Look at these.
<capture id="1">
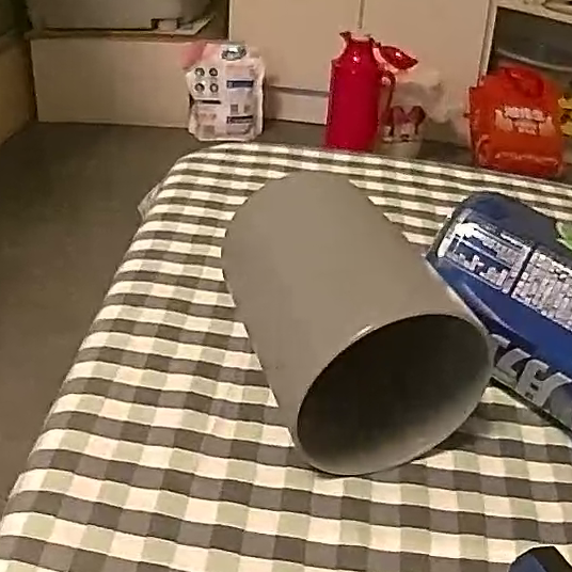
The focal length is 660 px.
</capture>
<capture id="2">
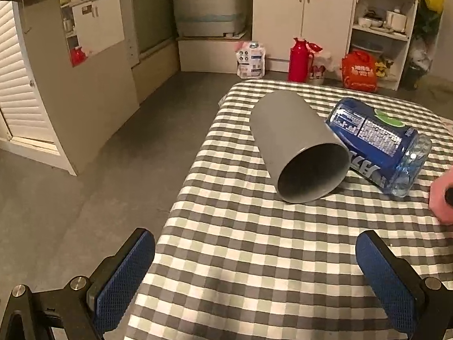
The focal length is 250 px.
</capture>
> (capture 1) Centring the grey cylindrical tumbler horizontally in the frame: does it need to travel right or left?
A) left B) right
A
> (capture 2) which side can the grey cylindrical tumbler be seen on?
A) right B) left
A
